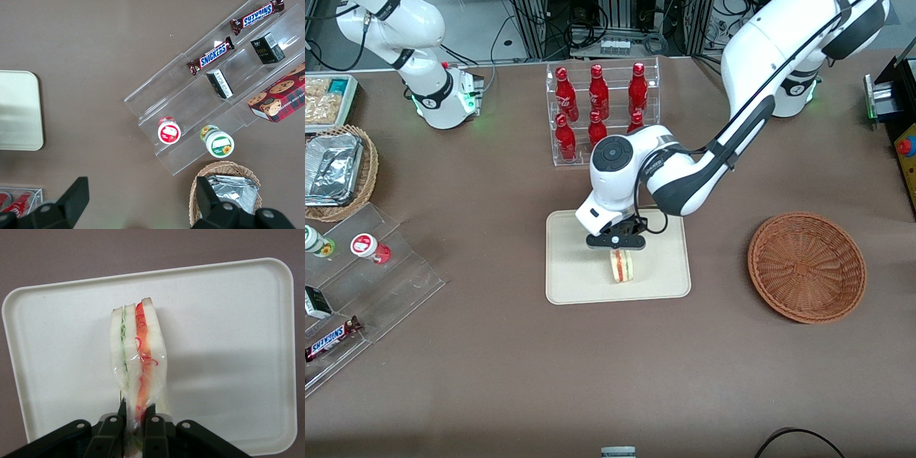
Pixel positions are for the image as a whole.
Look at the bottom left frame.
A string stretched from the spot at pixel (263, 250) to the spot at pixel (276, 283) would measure 45 millimetres.
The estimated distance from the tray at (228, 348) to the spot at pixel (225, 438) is 131 millimetres.
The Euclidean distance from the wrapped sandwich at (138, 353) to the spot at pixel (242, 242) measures 209 millimetres.
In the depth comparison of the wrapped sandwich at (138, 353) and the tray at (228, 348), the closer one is the wrapped sandwich.
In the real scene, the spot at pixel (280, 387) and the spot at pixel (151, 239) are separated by 266 millimetres, point to point.
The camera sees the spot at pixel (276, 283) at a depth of 242 millimetres.
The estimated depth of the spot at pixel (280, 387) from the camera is 256 millimetres.
